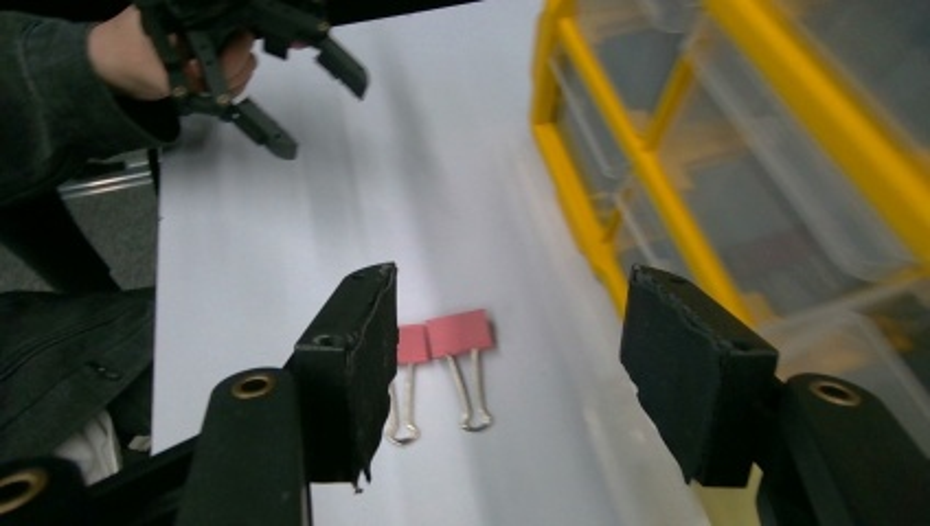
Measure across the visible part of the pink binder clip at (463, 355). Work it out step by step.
Actual size ~ 7.6 cm
Edges: (455, 314), (479, 430)
Apparent size = sqrt((479 - 455)**2 + (430 - 314)**2) = 118 px
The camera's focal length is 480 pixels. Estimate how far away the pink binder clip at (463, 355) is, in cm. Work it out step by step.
Depth = focal length * actual size / apparent size = 480 * 7.6 / 118 = 30.9 cm
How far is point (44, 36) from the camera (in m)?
0.305
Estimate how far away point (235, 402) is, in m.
0.062
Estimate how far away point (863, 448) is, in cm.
5.6
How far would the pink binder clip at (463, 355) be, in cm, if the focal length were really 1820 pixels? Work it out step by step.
Depth = focal length * actual size / apparent size = 1820 * 7.6 / 118 = 117.2 cm
